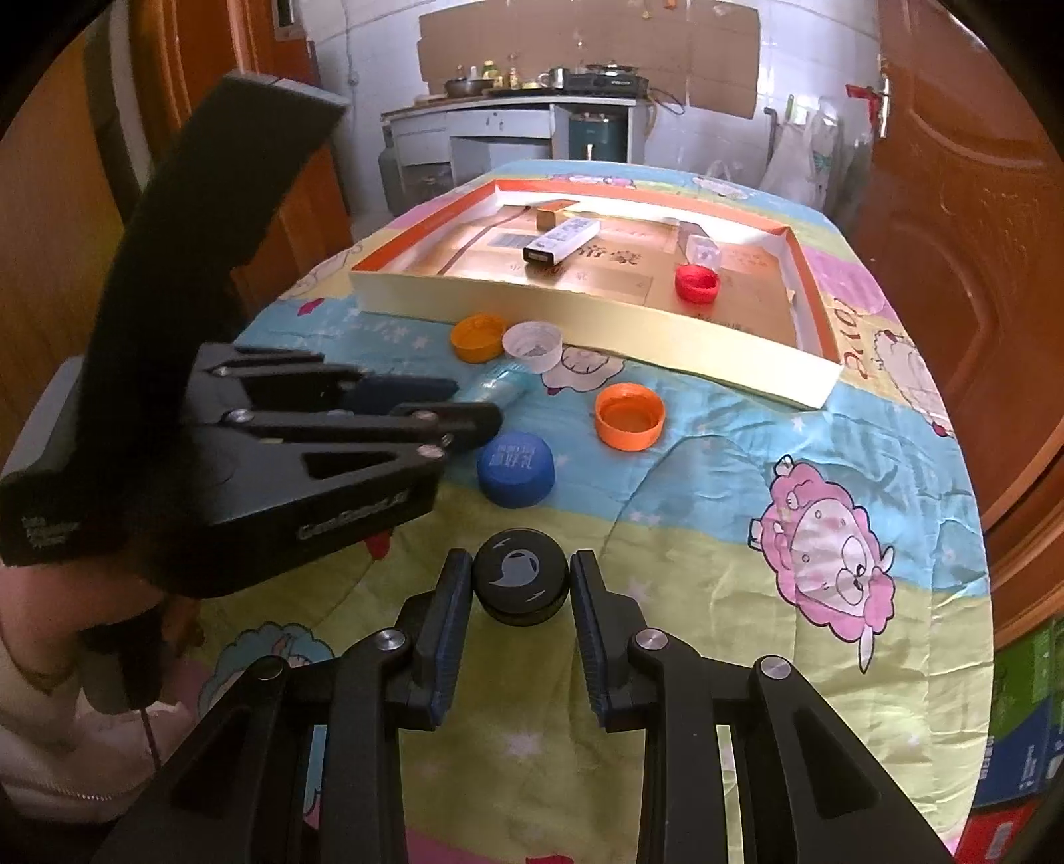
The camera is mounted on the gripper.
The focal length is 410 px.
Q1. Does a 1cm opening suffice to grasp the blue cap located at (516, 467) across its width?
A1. no

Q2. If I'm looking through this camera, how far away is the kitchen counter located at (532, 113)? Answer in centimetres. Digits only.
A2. 125.0

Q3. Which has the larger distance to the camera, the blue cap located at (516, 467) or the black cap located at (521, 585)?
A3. blue cap

